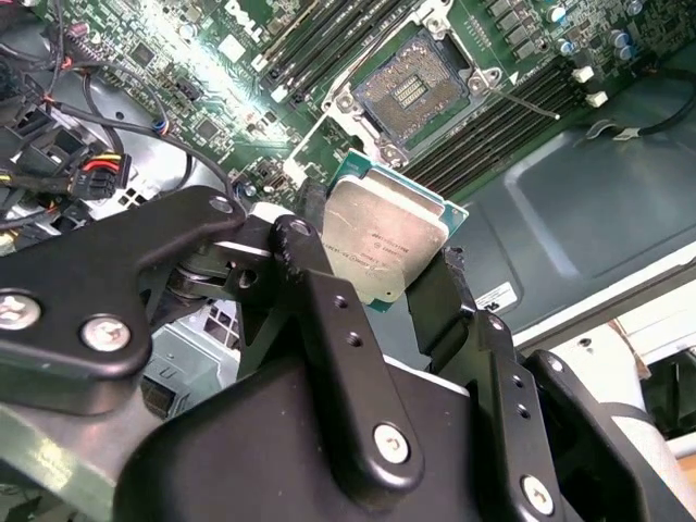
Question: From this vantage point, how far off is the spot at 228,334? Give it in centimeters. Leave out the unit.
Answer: 32.8

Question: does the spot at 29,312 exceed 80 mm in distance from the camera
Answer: Nope

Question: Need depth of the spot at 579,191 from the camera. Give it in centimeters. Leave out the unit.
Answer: 25.6

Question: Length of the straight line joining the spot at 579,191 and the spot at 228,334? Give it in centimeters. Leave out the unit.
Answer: 26.0

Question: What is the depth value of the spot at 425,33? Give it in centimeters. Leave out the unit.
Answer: 26.0

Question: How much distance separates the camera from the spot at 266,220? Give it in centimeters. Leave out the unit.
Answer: 12.4

